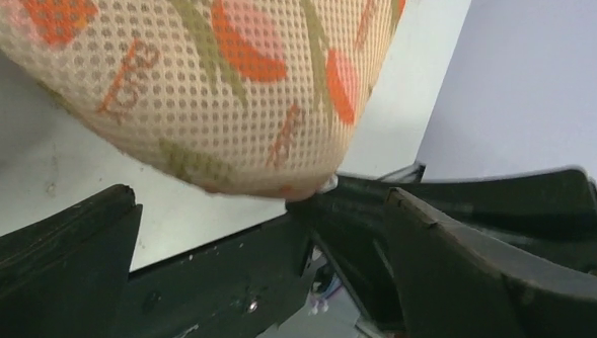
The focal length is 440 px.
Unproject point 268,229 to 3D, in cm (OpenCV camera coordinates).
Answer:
(-2.5, 4.8, 35.8)

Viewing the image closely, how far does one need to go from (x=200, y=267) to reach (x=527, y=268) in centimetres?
24.2

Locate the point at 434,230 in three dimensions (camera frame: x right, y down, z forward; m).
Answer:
(0.031, 0.014, 0.104)

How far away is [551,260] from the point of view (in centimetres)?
17.1

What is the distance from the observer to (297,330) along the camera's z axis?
531 mm

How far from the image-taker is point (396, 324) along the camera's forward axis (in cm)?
20.3

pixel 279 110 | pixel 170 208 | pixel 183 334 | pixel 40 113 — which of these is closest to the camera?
pixel 279 110

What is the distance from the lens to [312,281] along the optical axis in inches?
19.93

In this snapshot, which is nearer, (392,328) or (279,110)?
(279,110)

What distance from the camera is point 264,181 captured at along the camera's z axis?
0.134 meters

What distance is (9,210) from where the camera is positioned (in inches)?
6.39

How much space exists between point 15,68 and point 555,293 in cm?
16.4

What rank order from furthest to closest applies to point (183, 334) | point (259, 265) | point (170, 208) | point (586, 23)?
1. point (586, 23)
2. point (259, 265)
3. point (183, 334)
4. point (170, 208)

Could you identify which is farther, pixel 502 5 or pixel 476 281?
pixel 502 5

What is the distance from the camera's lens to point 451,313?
9.4 cm

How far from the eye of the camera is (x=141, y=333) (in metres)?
0.264

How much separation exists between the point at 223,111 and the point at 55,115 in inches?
3.51

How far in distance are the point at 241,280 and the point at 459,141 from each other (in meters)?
0.510

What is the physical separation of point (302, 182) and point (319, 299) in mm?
422

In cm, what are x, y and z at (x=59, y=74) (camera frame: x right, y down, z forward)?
(-5.2, -2.1, 9.1)

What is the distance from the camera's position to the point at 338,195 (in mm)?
180

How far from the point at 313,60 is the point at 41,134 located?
0.353 feet

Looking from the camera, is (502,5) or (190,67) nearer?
(190,67)
